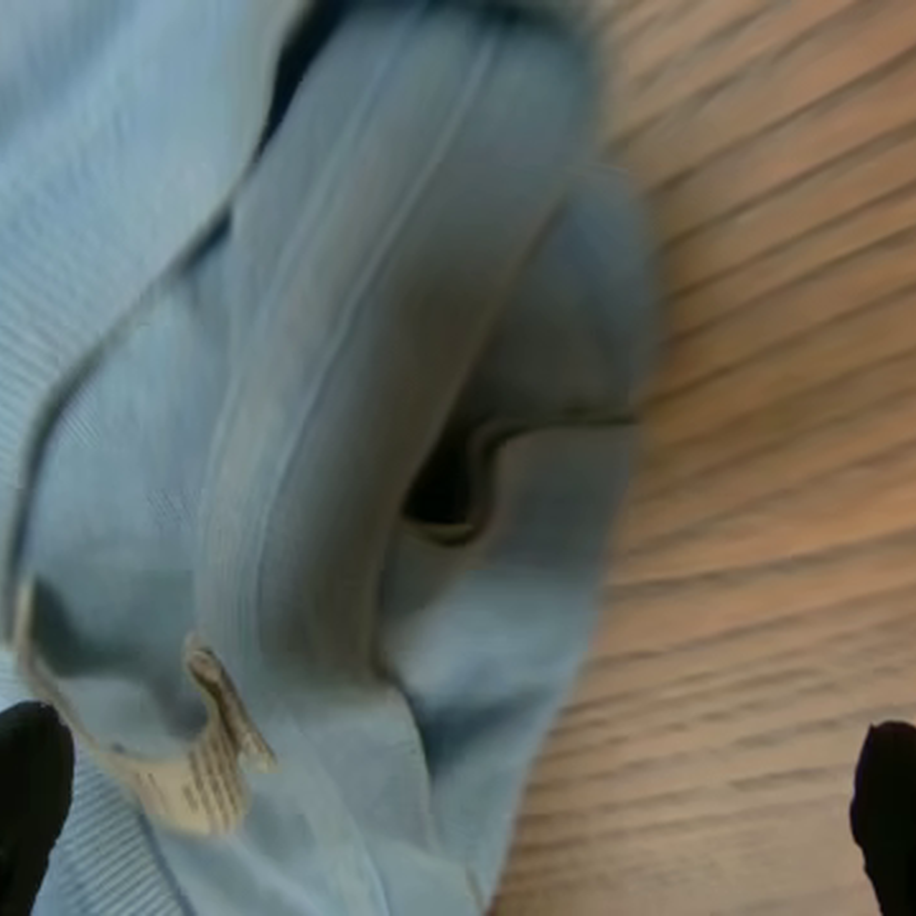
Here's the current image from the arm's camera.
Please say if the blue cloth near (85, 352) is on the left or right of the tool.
Left, that's it.

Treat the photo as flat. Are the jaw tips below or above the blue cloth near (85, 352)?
In the photo, the jaw tips are below the blue cloth near (85, 352).

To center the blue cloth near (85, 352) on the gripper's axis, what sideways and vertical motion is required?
The gripper should go 6.7 centimetres left and 2.5 centimetres up.

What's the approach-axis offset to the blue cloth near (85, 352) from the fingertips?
It's 6.8 centimetres.

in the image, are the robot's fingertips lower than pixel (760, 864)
No.

